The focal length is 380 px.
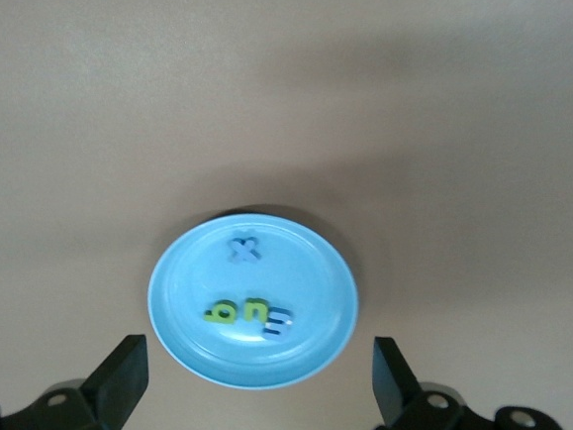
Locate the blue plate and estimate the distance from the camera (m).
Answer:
[187,287], 0.381 m

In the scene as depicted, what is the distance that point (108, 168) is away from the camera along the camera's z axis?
341 mm

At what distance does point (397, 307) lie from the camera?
0.403 metres

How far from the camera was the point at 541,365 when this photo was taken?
1.432ft

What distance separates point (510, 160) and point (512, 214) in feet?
0.180

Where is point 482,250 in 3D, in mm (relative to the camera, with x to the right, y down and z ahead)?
(195, 35, 381)

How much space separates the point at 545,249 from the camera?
382 mm

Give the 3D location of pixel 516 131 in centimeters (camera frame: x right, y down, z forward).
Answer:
(20.4, -7.4, 33.9)

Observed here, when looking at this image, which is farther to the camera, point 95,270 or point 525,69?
point 95,270

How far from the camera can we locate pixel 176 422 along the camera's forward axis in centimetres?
45.5

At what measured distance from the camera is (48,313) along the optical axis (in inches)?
15.54

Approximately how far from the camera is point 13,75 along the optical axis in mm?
311

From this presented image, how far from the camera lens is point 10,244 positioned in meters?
0.365

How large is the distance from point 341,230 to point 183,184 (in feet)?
0.506

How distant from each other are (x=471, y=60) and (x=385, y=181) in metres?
0.121

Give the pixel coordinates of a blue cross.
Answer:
[246, 249]
